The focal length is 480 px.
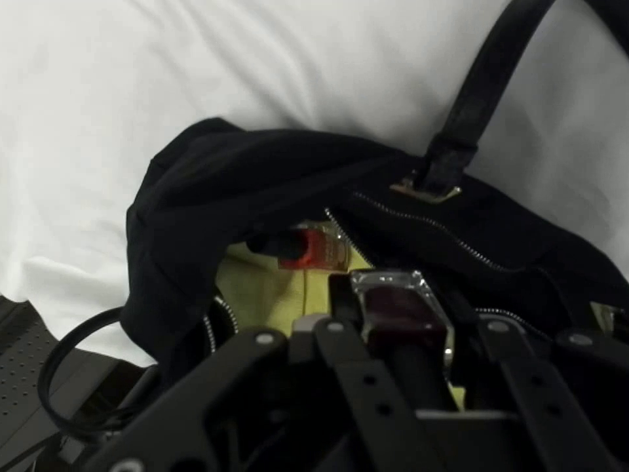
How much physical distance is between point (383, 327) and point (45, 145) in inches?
13.19

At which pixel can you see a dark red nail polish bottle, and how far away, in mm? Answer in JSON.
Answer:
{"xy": [399, 314], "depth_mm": 136}

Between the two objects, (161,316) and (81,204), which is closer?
(161,316)

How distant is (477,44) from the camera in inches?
10.54

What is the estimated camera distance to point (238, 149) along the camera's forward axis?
0.23m

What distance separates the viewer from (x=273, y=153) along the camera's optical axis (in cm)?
22.6

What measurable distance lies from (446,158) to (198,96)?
7.48 inches

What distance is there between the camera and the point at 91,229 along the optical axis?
38.4 cm

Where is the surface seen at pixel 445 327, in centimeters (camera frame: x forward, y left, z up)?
(13.5, -3.7, -2.6)

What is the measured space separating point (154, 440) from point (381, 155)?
6.57 inches

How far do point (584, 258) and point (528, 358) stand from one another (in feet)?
0.47

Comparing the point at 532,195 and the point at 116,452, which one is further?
the point at 532,195

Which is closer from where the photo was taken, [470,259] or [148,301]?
[148,301]

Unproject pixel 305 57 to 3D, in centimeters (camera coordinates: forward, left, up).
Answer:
(29.1, 0.5, 10.8)

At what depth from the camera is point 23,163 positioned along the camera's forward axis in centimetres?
37.3

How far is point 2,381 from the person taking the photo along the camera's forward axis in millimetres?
950

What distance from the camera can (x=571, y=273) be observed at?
0.25 metres

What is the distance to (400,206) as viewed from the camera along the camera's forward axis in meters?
0.23
